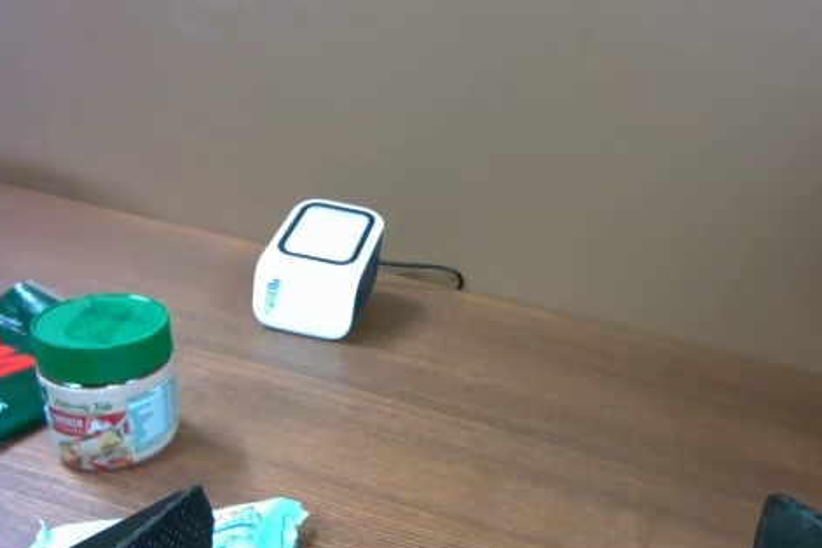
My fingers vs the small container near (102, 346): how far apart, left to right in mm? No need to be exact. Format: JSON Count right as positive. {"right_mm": -199}
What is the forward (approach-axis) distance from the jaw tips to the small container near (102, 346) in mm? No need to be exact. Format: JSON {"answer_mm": 185}
